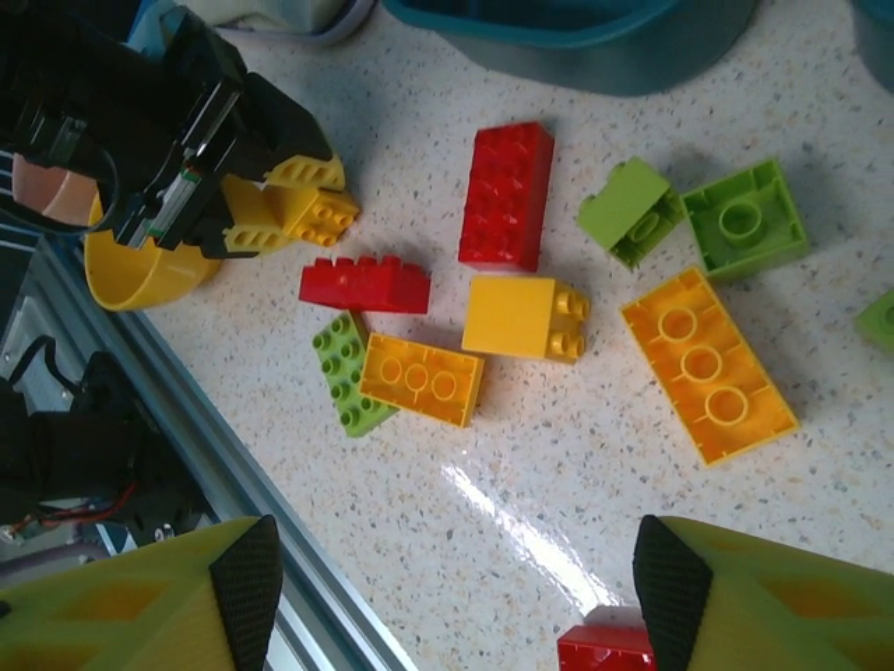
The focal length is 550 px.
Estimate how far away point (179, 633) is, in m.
0.06
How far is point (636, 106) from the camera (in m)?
0.23
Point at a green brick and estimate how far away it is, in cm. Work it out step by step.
Pixel: (347, 372)
Edge pixels: (331, 320), (374, 428)
Apparent size = √((374 − 331)² + (428 − 320)²) = 116 px
True size ≈ 6.5 cm
Distance from the camera = focal length × true size ÷ apparent size = 550 × 6.5 ÷ 116 = 30.8 cm
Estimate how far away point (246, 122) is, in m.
0.25
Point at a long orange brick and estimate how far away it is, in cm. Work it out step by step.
Pixel: (708, 364)
Edge pixels: (661, 286), (753, 445)
Apparent size = √((753 − 661)² + (445 − 286)²) = 184 px
True size ≈ 6.1 cm
Distance from the camera = focal length × true size ÷ apparent size = 550 × 6.1 ÷ 184 = 18.2 cm
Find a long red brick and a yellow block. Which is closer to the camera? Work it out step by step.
Long red brick: at (506, 193), depth ≈ 24.2 cm
Yellow block: at (524, 316), depth ≈ 21.5 cm
Comparison: 21.5 < 24.2
Closer: yellow block
